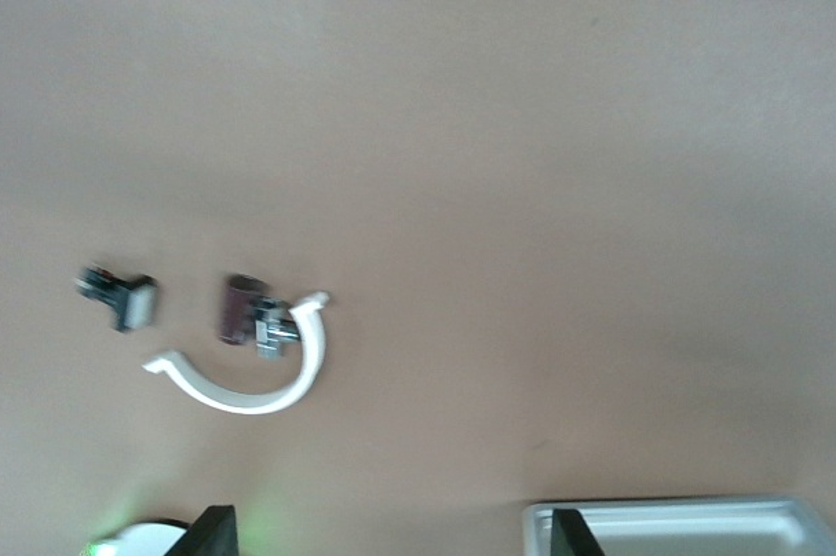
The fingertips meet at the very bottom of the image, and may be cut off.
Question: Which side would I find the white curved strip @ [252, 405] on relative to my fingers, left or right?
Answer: Going by the photo, left.

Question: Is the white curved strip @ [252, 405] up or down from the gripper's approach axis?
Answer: Move the gripper down.

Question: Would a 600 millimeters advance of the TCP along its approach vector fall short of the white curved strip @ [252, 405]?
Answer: Nope.

